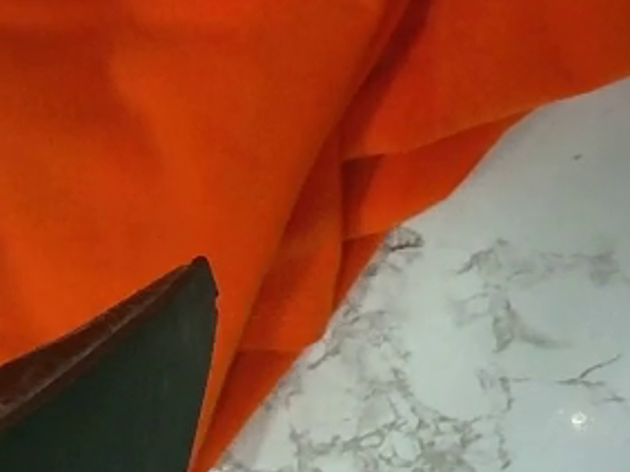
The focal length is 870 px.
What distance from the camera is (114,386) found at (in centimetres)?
11.3

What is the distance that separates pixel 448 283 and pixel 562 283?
0.028 m

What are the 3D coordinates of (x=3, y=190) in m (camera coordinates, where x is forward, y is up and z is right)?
(0.223, 0.012, -0.074)

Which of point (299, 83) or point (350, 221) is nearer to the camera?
point (299, 83)

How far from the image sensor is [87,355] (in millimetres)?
110

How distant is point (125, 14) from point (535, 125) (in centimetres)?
9.6

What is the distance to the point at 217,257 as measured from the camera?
0.204 meters

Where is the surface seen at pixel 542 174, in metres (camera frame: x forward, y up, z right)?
(0.195, 0.014, 0.052)

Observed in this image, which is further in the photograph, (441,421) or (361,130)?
(441,421)

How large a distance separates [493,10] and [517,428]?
10.8cm

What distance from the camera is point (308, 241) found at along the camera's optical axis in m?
0.206

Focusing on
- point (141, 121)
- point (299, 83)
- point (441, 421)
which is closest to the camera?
point (299, 83)

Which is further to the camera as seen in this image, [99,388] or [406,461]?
[406,461]

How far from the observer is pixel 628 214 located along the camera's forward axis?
190 millimetres

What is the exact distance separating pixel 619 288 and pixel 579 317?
1.2 centimetres

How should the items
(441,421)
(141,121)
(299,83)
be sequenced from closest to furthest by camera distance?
1. (299,83)
2. (141,121)
3. (441,421)

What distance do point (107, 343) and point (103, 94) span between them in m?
0.107

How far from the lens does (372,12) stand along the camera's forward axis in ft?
0.576

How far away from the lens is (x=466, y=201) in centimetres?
20.4

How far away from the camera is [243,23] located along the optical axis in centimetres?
18.7

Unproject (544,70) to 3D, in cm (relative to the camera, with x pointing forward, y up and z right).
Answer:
(16.8, 3.3, 4.6)

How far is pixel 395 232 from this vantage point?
214 mm

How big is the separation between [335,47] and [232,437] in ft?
0.374
